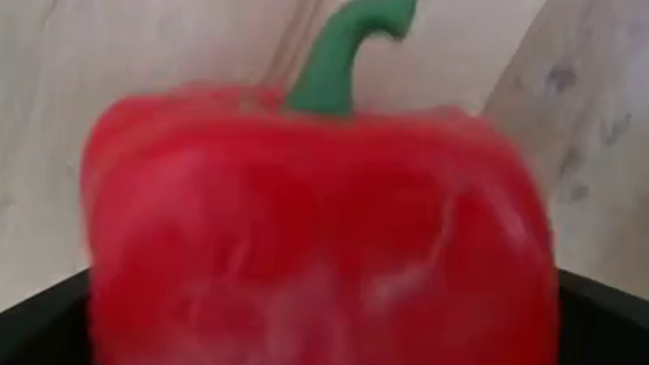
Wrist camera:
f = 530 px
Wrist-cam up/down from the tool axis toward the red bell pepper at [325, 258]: up
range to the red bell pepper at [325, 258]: 7.0 cm
